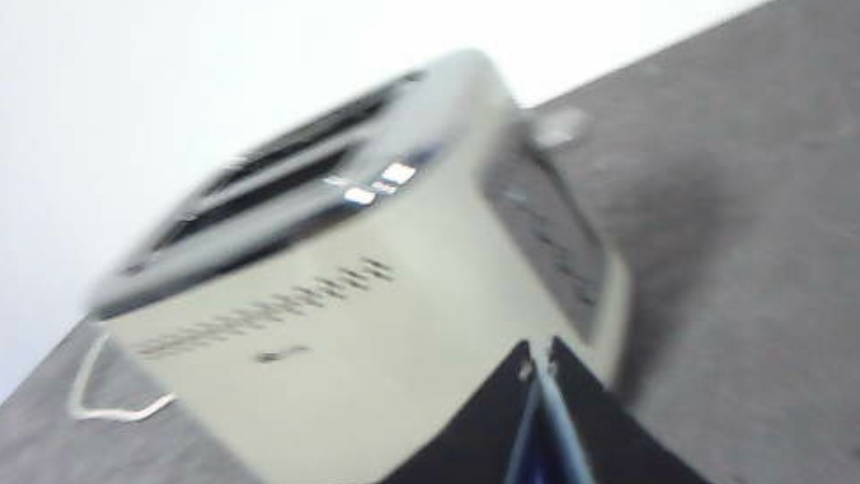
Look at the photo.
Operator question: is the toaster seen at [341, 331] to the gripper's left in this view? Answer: yep
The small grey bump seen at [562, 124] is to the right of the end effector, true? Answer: yep
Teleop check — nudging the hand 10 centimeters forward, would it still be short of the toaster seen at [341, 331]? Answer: yep
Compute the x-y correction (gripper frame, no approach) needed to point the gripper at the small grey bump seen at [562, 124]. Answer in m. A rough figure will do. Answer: To line the gripper up with the small grey bump seen at [562, 124] in its own frame, it should move 0.01 meters to the right and 0.04 meters down.
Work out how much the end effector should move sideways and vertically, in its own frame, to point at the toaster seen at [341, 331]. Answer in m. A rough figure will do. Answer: To center the toaster seen at [341, 331] on the tool axis, the gripper moves 0.09 meters to the left and 0.12 meters down.
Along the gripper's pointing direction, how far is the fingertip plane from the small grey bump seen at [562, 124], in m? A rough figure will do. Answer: The small grey bump seen at [562, 124] is 0.29 meters ahead.
